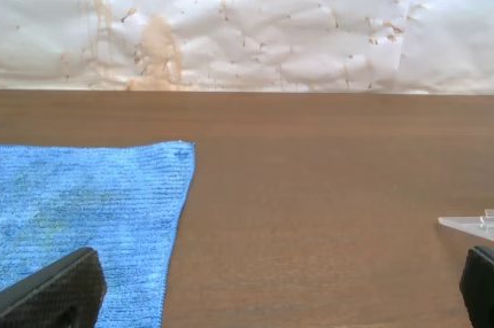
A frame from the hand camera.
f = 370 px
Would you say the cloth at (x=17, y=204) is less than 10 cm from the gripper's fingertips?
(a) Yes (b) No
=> (b) No
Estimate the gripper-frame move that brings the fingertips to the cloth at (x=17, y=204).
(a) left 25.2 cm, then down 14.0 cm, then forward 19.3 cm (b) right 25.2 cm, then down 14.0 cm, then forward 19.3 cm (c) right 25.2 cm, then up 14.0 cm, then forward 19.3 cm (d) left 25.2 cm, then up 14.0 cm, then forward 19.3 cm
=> (a) left 25.2 cm, then down 14.0 cm, then forward 19.3 cm
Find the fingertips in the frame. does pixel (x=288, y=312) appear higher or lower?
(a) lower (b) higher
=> (a) lower
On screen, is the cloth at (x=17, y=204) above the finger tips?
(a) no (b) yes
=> (b) yes
